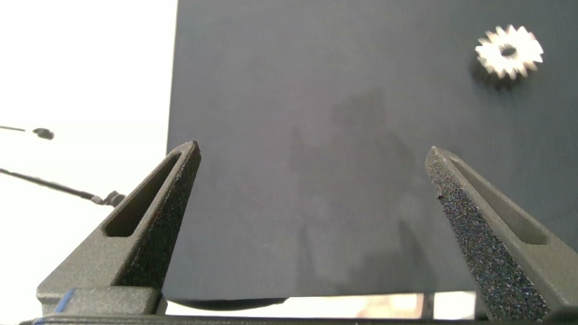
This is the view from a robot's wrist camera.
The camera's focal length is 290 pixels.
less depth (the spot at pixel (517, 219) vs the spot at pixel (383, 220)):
the spot at pixel (517, 219)
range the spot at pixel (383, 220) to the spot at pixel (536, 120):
176 millimeters
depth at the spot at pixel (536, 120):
282 millimeters
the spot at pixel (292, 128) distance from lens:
356 millimeters
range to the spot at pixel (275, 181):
345 millimeters
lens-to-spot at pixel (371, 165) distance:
318 millimeters
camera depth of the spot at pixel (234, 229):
345 millimeters
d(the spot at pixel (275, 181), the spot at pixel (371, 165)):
111 millimeters
